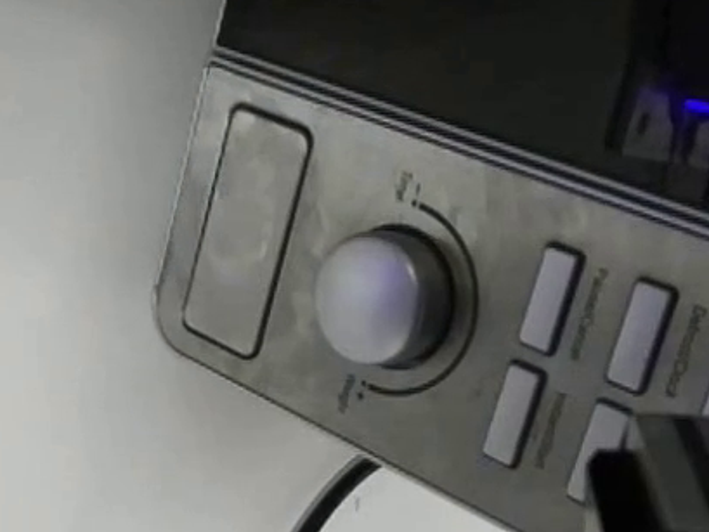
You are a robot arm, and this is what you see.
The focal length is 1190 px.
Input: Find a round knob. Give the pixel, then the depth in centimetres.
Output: (385, 300), 26.0 cm
